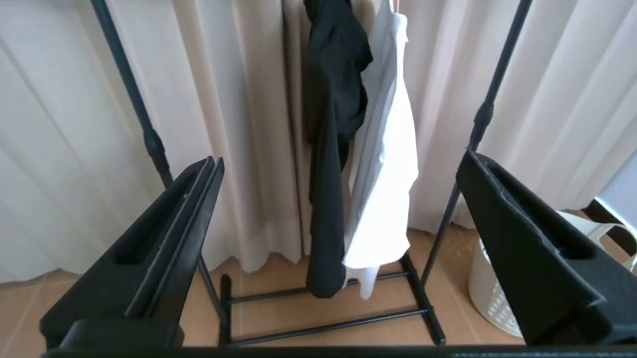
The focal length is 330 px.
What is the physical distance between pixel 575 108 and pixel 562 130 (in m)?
0.078

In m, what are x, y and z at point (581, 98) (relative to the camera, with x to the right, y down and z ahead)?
(0.784, -0.233, 0.945)

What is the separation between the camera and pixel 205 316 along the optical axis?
121.6cm

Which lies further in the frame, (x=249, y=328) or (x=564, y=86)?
(x=249, y=328)

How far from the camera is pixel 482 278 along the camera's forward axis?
115.2 centimetres

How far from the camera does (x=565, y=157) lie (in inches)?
43.43

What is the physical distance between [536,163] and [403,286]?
0.677m

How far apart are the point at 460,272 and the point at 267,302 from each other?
2.705 feet

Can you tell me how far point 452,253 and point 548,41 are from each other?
0.950 m

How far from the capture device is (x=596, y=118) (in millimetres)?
1005

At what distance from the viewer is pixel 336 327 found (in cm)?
118.3

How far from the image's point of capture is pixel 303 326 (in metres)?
1.192

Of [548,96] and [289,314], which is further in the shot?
[289,314]

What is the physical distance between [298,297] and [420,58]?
0.979 m

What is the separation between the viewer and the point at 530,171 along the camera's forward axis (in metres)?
1.124

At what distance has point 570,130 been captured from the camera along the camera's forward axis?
1.022m

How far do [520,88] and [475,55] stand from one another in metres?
0.200

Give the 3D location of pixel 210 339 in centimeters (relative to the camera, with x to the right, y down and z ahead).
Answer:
(-37.8, 57.8, 114.1)

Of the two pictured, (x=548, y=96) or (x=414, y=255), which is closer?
(x=548, y=96)

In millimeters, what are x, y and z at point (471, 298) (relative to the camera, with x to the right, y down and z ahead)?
(619, 485, 1283)

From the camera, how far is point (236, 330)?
3.871 feet
